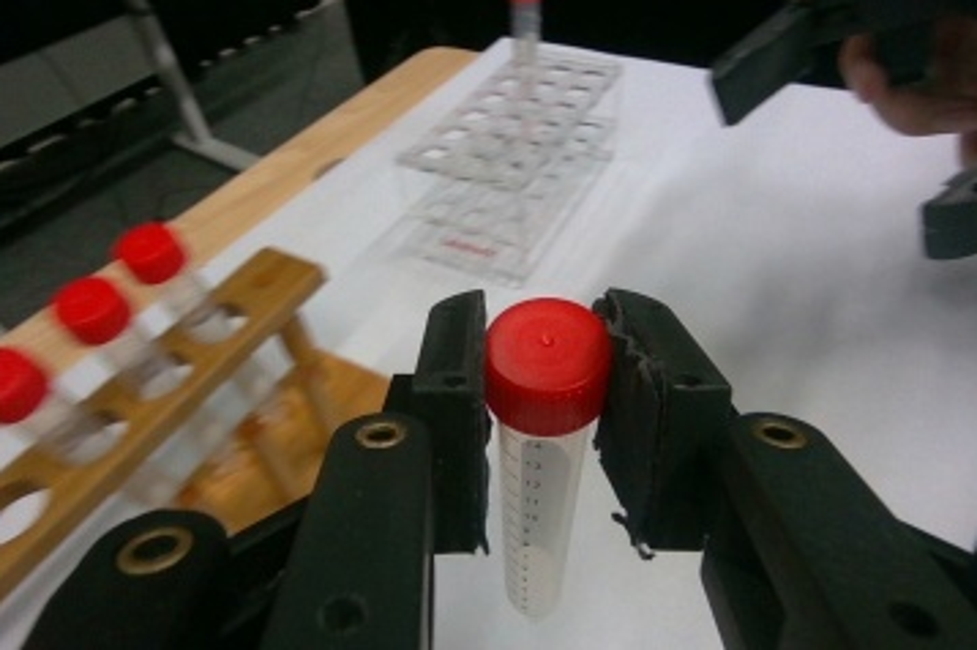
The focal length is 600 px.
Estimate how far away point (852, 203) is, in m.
0.39
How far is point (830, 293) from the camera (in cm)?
33.5
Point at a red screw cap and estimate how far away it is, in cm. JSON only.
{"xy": [91, 309], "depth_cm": 17.9}
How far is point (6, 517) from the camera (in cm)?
28.2
